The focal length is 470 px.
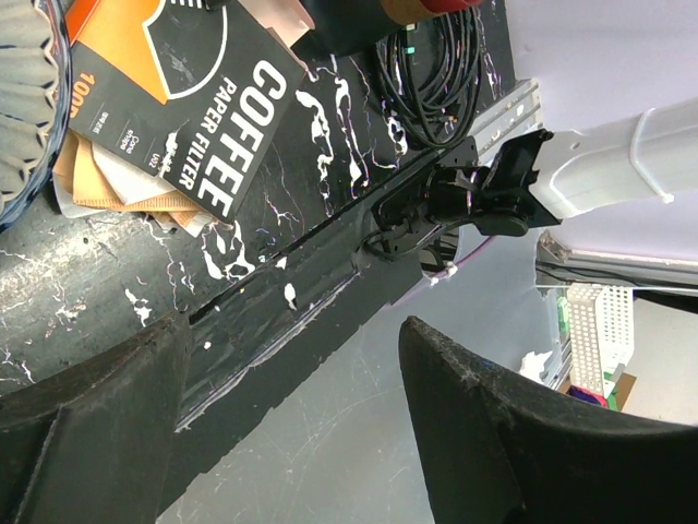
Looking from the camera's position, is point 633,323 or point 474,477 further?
point 633,323

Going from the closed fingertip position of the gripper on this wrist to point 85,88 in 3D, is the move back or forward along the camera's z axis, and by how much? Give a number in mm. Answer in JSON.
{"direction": "forward", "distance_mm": 83}

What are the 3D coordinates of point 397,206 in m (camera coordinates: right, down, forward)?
(0.050, -0.058, 0.508)

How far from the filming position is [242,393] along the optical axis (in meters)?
0.395

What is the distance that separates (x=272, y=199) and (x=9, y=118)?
0.856 feet

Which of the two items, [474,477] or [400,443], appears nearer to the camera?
[474,477]

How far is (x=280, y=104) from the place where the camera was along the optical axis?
12.79 inches

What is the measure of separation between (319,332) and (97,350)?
207mm

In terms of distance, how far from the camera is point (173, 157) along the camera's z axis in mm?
268

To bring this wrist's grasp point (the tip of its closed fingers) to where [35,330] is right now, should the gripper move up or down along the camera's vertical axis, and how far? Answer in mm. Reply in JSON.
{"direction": "down", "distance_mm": 23}

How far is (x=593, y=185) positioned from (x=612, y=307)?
0.911m

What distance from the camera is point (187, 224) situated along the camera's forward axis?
306mm

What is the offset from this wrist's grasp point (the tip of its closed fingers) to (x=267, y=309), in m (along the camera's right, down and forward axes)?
(-0.054, 0.023, 0.262)

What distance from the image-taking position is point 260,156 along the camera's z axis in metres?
0.316

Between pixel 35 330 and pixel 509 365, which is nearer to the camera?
pixel 35 330

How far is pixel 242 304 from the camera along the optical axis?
0.390m

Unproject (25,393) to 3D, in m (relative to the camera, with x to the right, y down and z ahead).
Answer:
(-0.058, 0.023, 0.078)

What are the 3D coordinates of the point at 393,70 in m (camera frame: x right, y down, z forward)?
(0.042, -0.187, 0.469)

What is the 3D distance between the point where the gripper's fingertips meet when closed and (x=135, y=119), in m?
0.174

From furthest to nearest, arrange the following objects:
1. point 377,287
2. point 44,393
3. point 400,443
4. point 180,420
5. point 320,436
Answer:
1. point 400,443
2. point 377,287
3. point 320,436
4. point 180,420
5. point 44,393

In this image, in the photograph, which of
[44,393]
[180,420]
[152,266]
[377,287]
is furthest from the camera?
[377,287]

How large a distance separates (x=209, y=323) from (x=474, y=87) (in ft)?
1.419

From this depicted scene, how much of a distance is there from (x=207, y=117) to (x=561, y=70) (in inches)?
22.78

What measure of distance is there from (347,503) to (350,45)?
0.469m

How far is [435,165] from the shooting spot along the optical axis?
1.796 ft

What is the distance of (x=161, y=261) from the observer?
1.080 ft

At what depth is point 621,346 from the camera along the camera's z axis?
1.270 m
